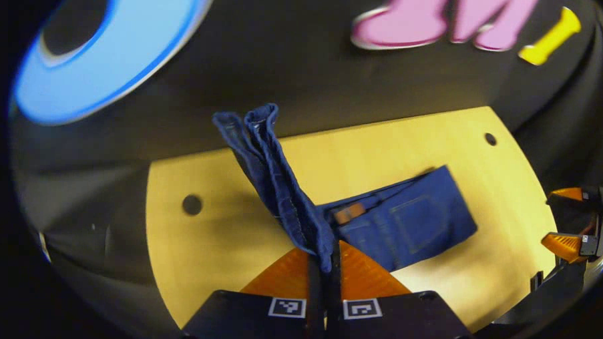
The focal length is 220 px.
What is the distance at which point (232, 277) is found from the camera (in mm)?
361

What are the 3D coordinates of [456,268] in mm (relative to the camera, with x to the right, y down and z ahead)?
(319, 259, 325)

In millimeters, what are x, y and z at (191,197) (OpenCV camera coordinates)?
(-250, 76, 440)

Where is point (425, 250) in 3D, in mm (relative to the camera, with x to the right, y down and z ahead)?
(236, 192, 346)

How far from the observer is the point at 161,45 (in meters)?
0.113

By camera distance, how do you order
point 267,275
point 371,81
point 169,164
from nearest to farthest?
point 267,275, point 371,81, point 169,164

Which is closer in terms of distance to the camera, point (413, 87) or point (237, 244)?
point (413, 87)

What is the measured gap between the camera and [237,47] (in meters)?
0.146

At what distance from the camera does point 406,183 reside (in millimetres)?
424

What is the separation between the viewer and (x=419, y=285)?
323 millimetres

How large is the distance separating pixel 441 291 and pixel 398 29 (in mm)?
521

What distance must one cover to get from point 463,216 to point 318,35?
47.2cm

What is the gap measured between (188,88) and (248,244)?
1.090 feet

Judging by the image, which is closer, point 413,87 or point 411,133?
point 413,87

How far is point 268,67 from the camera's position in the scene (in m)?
0.185

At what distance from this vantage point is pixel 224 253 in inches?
15.13

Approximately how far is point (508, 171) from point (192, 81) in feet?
2.491

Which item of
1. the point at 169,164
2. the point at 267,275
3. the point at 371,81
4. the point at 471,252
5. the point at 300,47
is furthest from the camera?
the point at 169,164

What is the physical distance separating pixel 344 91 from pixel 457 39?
0.181 meters

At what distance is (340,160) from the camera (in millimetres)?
462

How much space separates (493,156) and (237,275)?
739 millimetres

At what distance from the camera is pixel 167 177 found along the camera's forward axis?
0.462m

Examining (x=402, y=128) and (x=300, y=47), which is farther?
(x=402, y=128)
